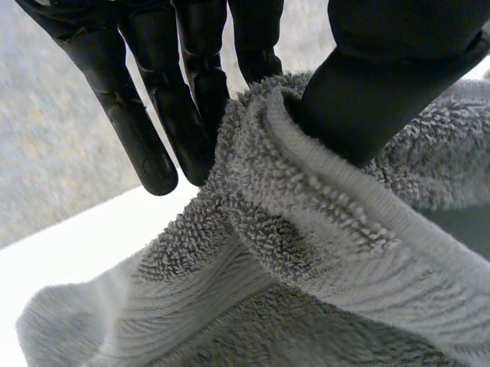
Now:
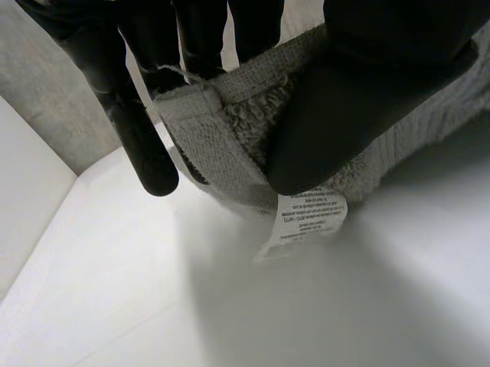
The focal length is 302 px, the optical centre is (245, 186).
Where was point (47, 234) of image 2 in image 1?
out of view
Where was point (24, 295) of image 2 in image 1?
out of view
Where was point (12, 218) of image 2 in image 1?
out of view
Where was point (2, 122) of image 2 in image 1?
out of view
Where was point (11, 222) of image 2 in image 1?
out of view
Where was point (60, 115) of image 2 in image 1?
out of view
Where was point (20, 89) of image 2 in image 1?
out of view
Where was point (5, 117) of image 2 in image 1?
out of view
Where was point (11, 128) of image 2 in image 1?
out of view
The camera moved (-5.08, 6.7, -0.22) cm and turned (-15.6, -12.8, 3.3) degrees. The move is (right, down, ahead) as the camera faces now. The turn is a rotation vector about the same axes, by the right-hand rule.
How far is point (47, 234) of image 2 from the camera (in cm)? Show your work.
In image 1: out of view, so can't triangulate
Depth by eye ≈ 42.6 cm
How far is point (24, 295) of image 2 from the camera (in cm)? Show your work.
In image 1: out of view, so can't triangulate
Depth by eye ≈ 30.1 cm
